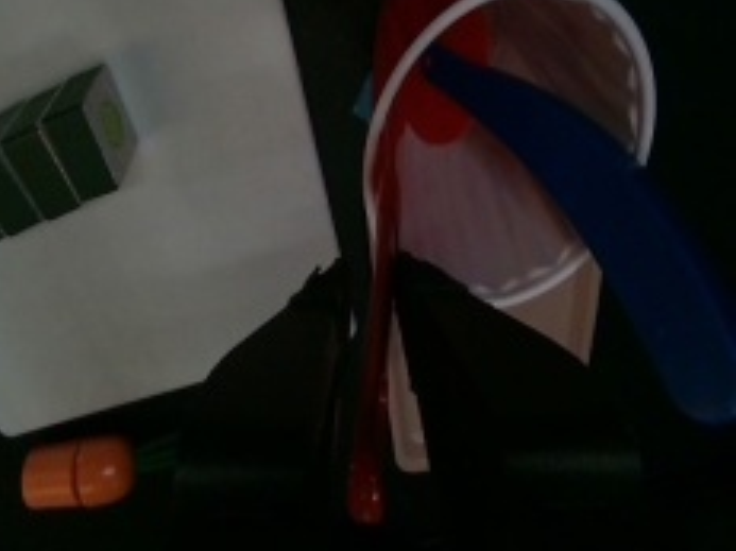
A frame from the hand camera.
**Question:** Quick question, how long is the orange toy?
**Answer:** 8.0 cm

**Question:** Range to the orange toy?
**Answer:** 36.1 cm

